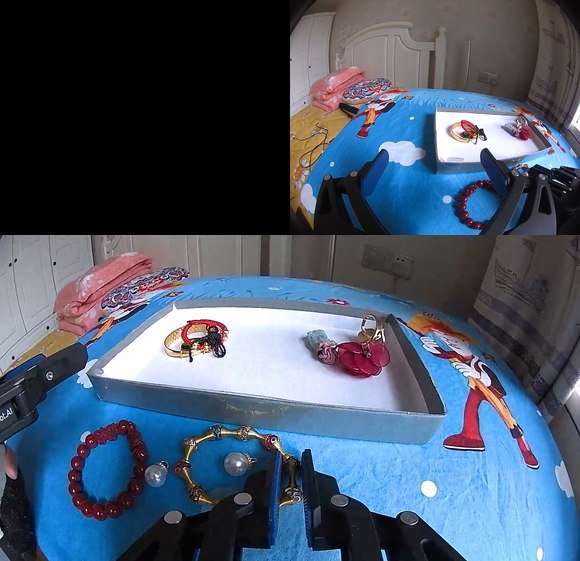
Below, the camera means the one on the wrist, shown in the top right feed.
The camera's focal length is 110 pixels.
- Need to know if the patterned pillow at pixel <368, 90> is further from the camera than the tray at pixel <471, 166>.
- yes
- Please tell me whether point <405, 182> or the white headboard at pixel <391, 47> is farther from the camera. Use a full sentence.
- When point <405, 182> and the white headboard at pixel <391, 47> are compared by camera distance, the farther is the white headboard at pixel <391, 47>.
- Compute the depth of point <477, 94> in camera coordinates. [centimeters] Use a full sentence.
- From the viewpoint of this photo, point <477, 94> is 51 cm away.
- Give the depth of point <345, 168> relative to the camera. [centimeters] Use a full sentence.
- Point <345, 168> appears at a camera distance of 14 cm.
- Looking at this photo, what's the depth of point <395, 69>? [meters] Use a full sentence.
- The distance between the lens and point <395, 69> is 0.88 m.
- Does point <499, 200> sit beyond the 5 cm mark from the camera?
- yes
